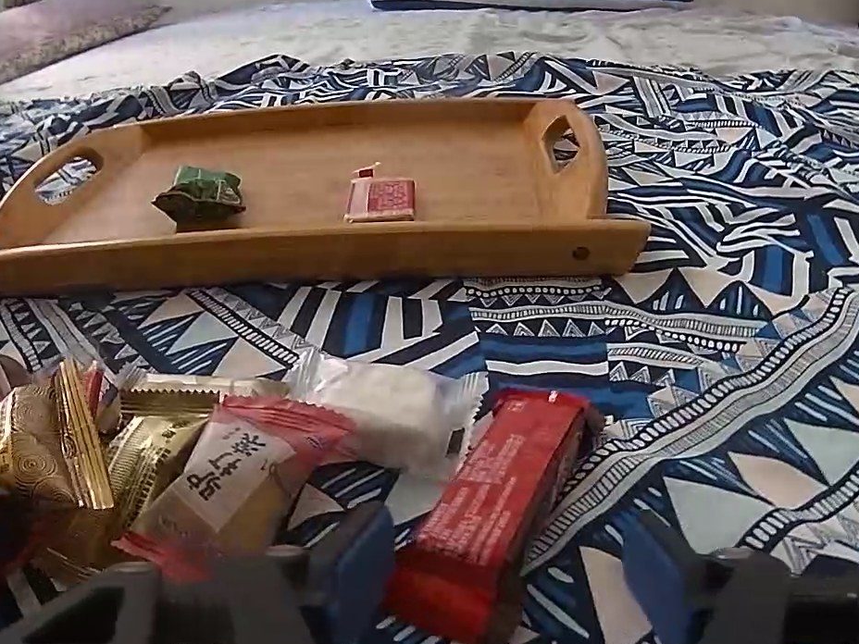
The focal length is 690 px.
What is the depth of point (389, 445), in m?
0.20
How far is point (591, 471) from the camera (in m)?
0.20
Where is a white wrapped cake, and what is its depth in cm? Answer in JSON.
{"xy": [379, 400], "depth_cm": 20.8}
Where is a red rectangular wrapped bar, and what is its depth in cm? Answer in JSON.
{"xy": [495, 513], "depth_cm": 16.9}
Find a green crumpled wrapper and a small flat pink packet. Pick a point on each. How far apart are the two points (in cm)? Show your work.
Green crumpled wrapper: at (198, 196), depth ≈ 33.4 cm
Small flat pink packet: at (379, 199), depth ≈ 35.4 cm
Difference in the image plane ≈ 9.7 cm
Depth difference = 35.4 - 33.4 = 2.0 cm
Straight-line distance = sqrt(difference in the image plane^2 + depth difference^2) = sqrt(9.7^2 + 2.0^2) = 9.9 cm
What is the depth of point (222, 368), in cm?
25.2
